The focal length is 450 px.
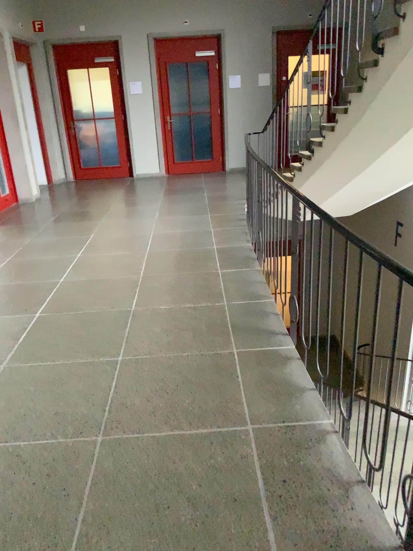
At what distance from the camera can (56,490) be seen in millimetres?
1808

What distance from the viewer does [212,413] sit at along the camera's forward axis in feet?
7.27

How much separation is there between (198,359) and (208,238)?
2342mm

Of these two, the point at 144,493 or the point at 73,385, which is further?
the point at 73,385

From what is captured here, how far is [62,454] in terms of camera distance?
199 centimetres

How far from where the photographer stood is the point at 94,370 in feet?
8.54

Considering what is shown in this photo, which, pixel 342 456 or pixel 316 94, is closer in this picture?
pixel 342 456

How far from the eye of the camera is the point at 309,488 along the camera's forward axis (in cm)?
176

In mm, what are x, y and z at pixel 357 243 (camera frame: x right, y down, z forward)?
(572, -99, 1718)

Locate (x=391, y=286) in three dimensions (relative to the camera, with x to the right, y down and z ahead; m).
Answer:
(0.62, 0.06, 1.51)

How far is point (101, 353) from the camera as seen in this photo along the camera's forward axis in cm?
278

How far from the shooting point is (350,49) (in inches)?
134

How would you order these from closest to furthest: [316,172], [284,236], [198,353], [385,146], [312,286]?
[312,286] < [198,353] < [284,236] < [385,146] < [316,172]

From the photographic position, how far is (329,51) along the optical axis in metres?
3.96

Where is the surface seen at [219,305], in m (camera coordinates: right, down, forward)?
(0.10, 0.27, 3.35)

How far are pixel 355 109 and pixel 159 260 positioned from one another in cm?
212

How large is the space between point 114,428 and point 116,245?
288cm

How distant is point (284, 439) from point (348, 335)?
1.79ft

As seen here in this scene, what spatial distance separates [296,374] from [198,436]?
0.71 meters

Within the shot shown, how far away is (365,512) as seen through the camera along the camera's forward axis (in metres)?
1.65

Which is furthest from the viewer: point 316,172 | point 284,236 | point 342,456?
point 316,172

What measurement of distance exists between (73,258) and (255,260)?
179 centimetres

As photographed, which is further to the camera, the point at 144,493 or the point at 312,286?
the point at 312,286
